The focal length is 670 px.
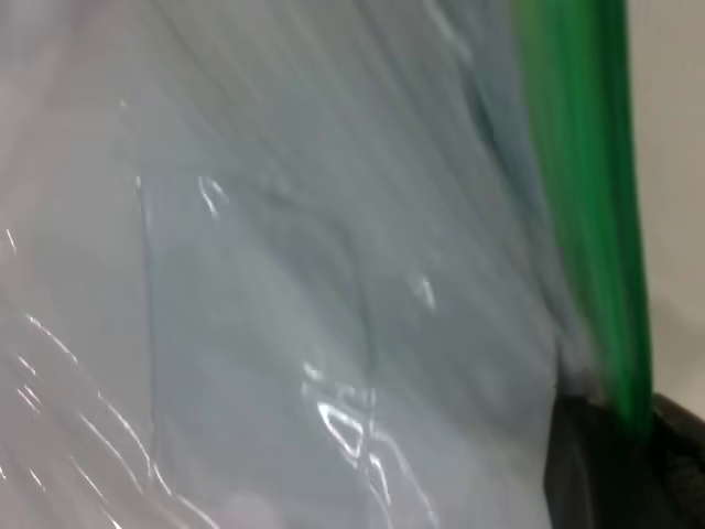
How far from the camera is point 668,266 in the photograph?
202 mm

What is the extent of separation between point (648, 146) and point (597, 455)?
12.8cm

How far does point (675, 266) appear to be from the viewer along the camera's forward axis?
0.202 metres

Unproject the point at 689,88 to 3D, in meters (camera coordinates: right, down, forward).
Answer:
(0.103, -0.055, 0.204)

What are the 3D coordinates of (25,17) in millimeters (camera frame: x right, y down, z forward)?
(-102, -80, 214)

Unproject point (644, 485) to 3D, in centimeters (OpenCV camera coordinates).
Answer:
(4.2, 3.1, 9.6)

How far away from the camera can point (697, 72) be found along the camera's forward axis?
204mm

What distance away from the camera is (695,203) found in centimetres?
20.2

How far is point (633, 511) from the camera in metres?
0.090

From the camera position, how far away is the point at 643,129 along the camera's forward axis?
20.5 cm

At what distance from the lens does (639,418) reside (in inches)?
4.55

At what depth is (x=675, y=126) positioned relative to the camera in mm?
204

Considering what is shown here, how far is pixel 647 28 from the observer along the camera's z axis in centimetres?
20.8
